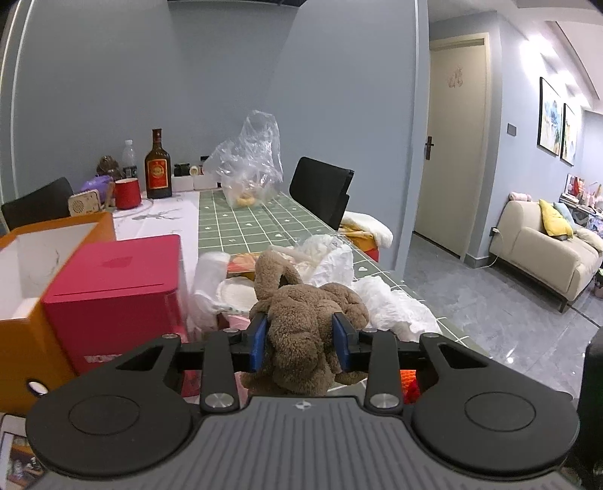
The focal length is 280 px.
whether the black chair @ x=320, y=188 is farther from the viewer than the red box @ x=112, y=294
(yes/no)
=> yes
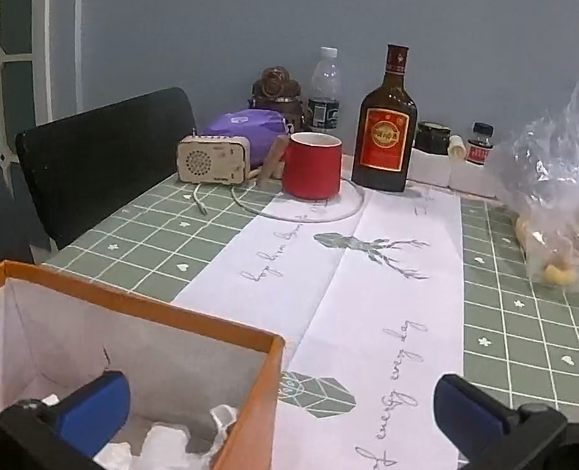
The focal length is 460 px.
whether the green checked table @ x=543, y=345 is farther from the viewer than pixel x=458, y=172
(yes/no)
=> no
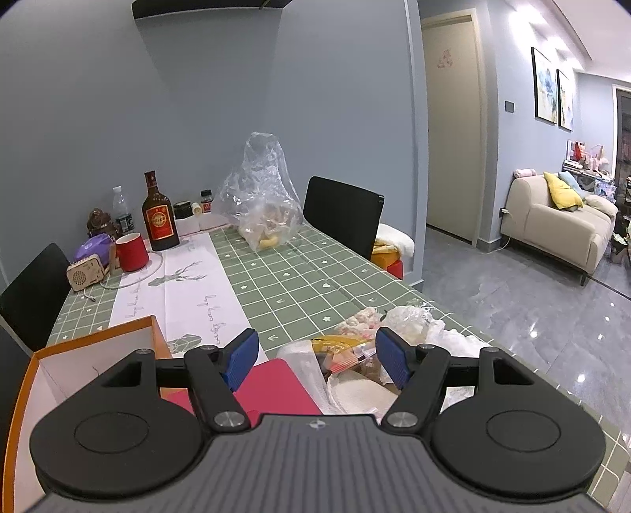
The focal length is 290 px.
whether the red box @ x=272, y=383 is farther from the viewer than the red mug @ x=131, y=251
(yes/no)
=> no
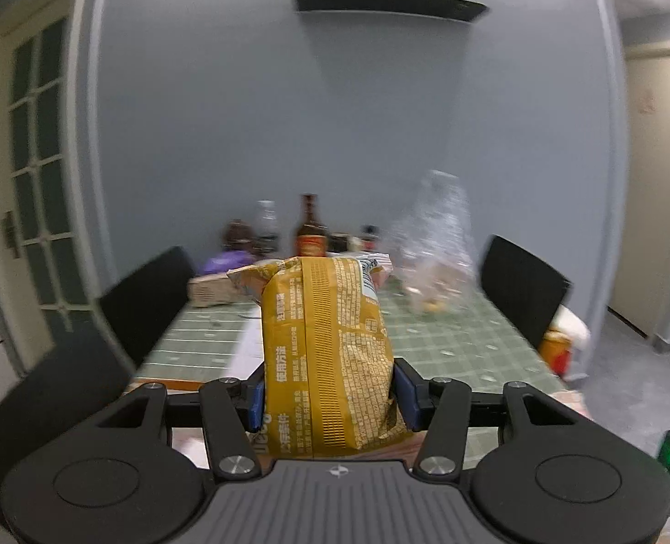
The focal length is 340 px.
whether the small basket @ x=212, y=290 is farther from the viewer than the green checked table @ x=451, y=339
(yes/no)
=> yes
